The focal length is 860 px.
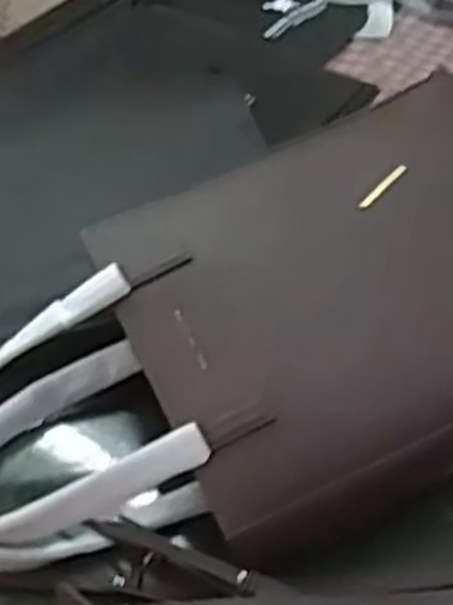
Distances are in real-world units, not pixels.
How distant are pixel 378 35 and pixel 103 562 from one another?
2.424ft

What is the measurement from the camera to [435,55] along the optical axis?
105.2 centimetres

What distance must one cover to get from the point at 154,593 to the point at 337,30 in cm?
75.4

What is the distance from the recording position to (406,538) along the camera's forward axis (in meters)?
0.665

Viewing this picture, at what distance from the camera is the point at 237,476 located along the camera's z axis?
0.618 m

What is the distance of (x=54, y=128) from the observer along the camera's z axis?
0.992 m

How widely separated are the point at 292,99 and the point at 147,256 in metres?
0.396

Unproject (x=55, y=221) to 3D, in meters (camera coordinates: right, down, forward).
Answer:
(-0.166, -0.078, 0.858)

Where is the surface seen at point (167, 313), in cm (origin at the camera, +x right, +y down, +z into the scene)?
(-4.4, 0.9, 66.3)

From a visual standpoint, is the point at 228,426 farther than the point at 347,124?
No

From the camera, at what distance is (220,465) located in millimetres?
619

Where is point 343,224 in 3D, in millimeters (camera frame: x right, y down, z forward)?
(94, -62, 685)

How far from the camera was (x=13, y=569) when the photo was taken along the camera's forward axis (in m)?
0.670

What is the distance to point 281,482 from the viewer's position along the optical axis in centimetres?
61.6

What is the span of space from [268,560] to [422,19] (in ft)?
2.532

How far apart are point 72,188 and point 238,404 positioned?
1.179 ft

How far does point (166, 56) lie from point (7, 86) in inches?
7.59

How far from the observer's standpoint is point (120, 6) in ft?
3.749

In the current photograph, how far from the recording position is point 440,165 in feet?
2.318
